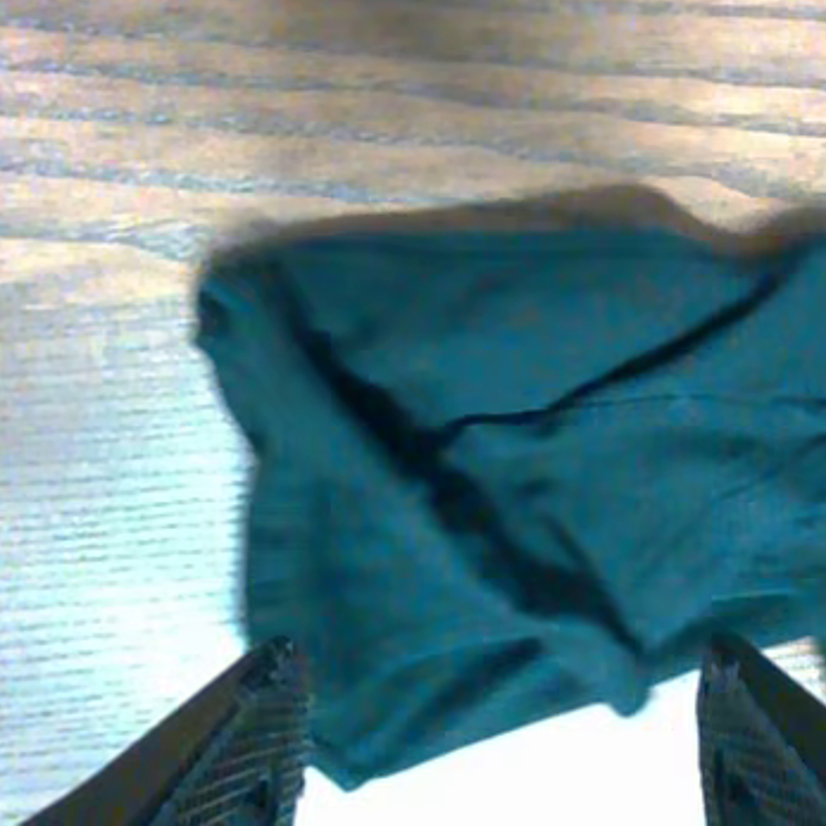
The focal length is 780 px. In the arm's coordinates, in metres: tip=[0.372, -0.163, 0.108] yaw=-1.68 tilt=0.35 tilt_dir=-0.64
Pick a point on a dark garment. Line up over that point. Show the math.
Dark garment: pixel (622, 443)
Where the gripper would land: (406, 457)
Error right in the picture ≈ 0.061 m
Error up in the picture ≈ 0.003 m
Picture right, in the arm's axes = (cos(yaw), sin(yaw)) = (cos(-1.68), sin(-1.68)) = (-0.109, -0.994)
Picture up, in the arm's axes = (-sin(yaw), cos(yaw)) = (0.994, -0.109)
Move = error right × picture right + error up × picture up = 0.061 × (-0.109, -0.994) + 0.003 × (0.994, -0.109) = (-0.004, -0.061) m
Target = tip + move = (0.372, -0.163) + (-0.004, -0.061) = (0.368, -0.224) m
Distance to move = √((-0.004)² + (-0.061)²) = 0.061 m
Lined up before moving (within 0.02 m)? 0.061 ≥ 0.02, so no
